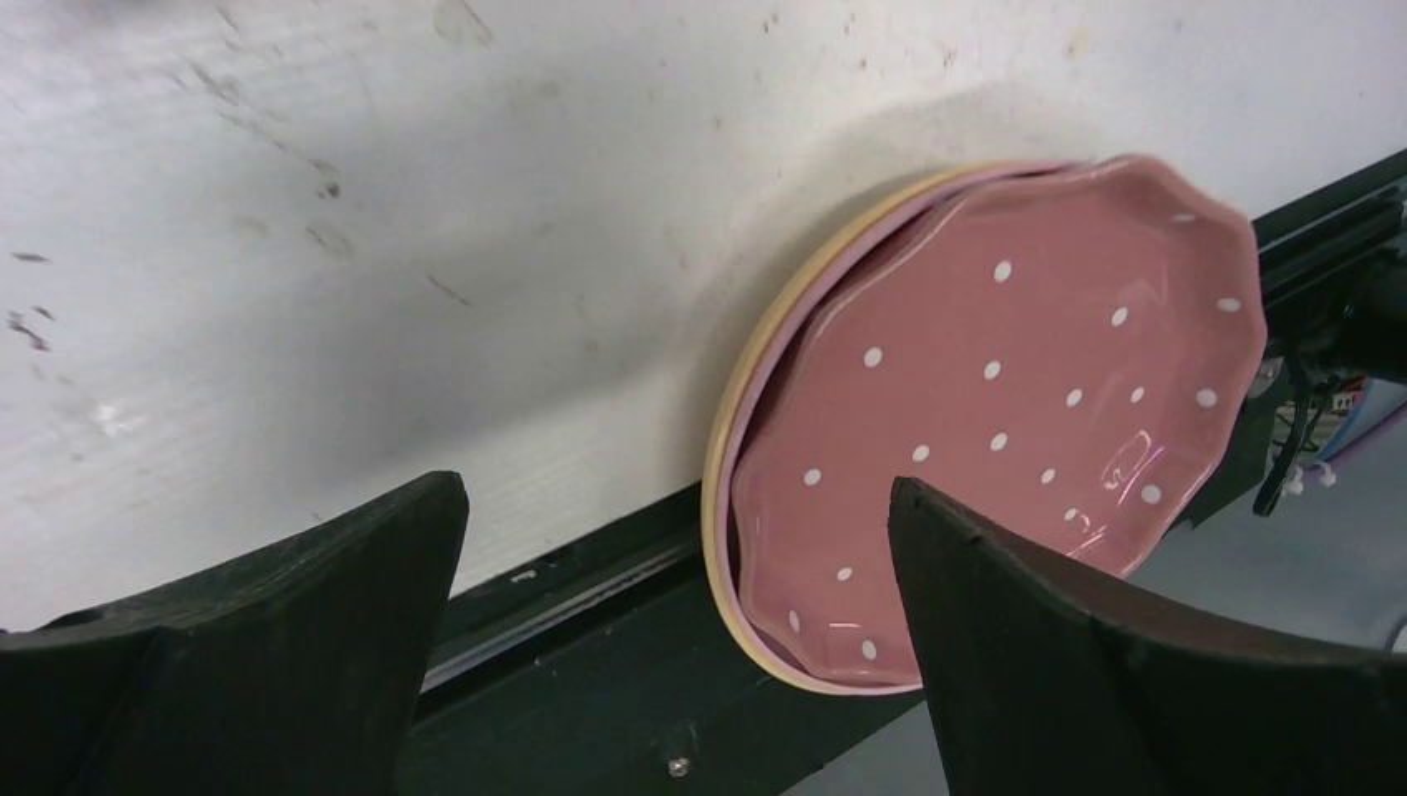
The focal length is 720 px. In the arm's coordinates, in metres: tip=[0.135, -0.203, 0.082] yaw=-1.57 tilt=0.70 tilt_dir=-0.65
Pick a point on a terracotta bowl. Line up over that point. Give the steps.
Terracotta bowl: pixel (929, 191)
Going straight down, the gripper lands at: (573, 389)
Offset right in the picture ≈ 0.093 m
Offset up in the picture ≈ 0.056 m
Picture right, in the arm's axes = (cos(yaw), sin(yaw)) = (cos(-1.57), sin(-1.57)) = (0.001, -1.000)
Picture up, in the arm's axes = (-sin(yaw), cos(yaw)) = (1.000, 0.001)
Move = offset right × picture right + offset up × picture up = 0.093 × (0.001, -1.000) + 0.056 × (1.000, 0.001) = (0.056, -0.093) m
New position = tip + move = (0.135, -0.203) + (0.056, -0.093) = (0.191, -0.296) m
Distance to move = √(0.056² + (-0.093)²) = 0.109 m
Lined up before the move (within 0.02 m)? 0.109 ≥ 0.02, so no
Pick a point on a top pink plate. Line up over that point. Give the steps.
Top pink plate: pixel (1022, 365)
Going straight down, the gripper lands at: (573, 389)
Offset right in the picture ≈ 0.139 m
Offset up in the picture ≈ 0.000 m
Picture right, in the arm's axes = (cos(yaw), sin(yaw)) = (cos(-1.57), sin(-1.57)) = (0.001, -1.000)
Picture up, in the arm's axes = (-sin(yaw), cos(yaw)) = (1.000, 0.001)
Move = offset right × picture right + offset up × picture up = 0.139 × (0.001, -1.000) + 0.000 × (1.000, 0.001) = (0.000, -0.139) m
New position = tip + move = (0.135, -0.203) + (0.000, -0.139) = (0.135, -0.342) m
Distance to move = √(0.000² + (-0.139)²) = 0.139 m
Lined up before the move (within 0.02 m)? 0.139 ≥ 0.02, so no
